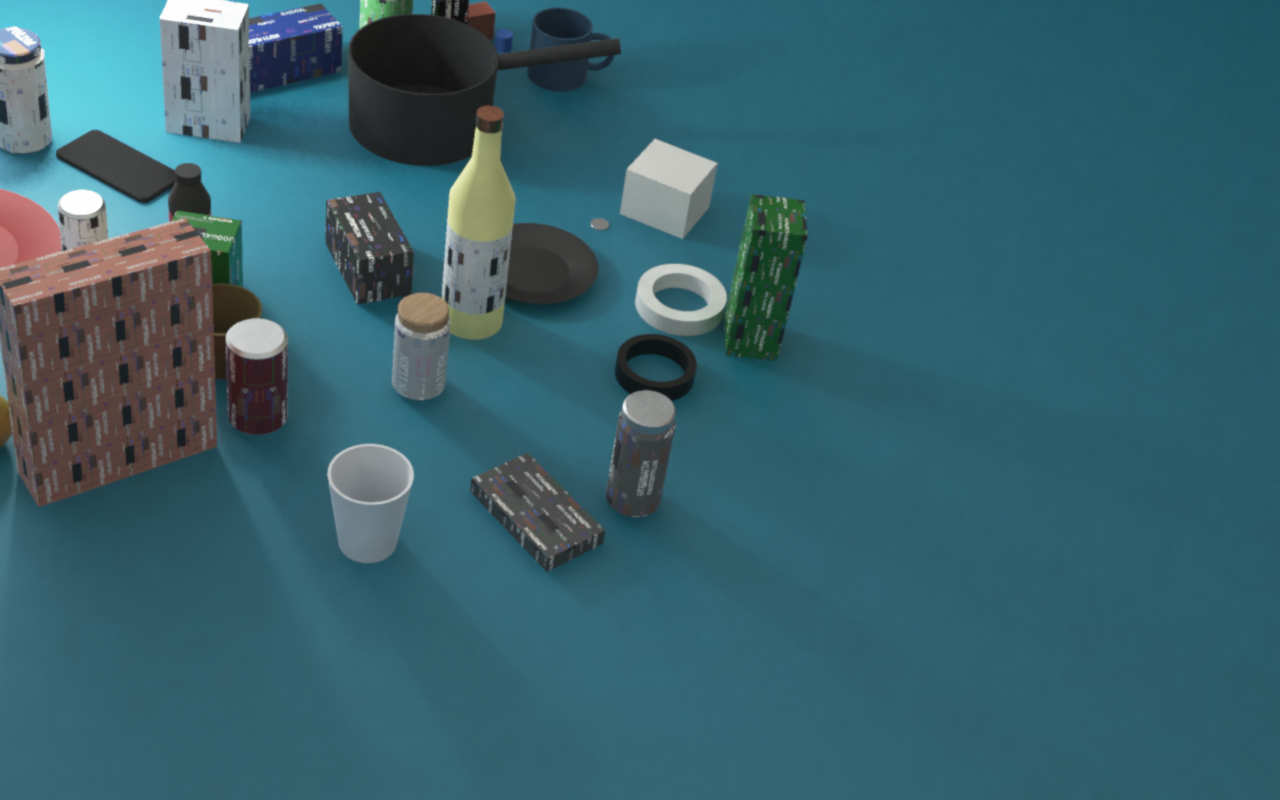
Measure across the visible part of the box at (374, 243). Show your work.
Real size: about 9.3 cm
Opposite edges: (336, 264), (401, 230)
Apparent size = sqrt((401 - 336)^2 + (264 - 230)^2) = 73 px
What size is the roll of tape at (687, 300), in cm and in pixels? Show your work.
Real size: about 11.1 cm
Opposite edges: (637, 292), (724, 307)
Apparent size = sqrt((724 - 637)^2 + (307 - 292)^2) = 88 px
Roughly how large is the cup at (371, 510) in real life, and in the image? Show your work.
Real size: about 12.4 cm
Opposite edges: (371, 444), (371, 562)
Apparent size = 562 - 444 = 118 px
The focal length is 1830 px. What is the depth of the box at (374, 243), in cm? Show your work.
Distance = focal length * real size / apparent size = 1830 * 9.3 / 73 = 233.1 cm
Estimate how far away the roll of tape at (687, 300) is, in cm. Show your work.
Distance = focal length * real size / apparent size = 1830 * 11.1 / 88 = 230.8 cm
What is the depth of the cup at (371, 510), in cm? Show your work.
Distance = focal length * real size / apparent size = 1830 * 12.4 / 118 = 192.3 cm
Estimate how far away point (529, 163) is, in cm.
249.6
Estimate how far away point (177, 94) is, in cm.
239.7
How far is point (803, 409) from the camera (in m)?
2.198
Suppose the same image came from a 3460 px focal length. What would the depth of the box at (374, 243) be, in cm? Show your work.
Distance = focal length * real size / apparent size = 3460 * 9.3 / 73 = 440.8 cm
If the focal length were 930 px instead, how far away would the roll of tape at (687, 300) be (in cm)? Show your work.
Distance = focal length * real size / apparent size = 930 * 11.1 / 88 = 117.3 cm
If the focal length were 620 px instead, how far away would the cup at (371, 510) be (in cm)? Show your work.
Distance = focal length * real size / apparent size = 620 * 12.4 / 118 = 65.2 cm
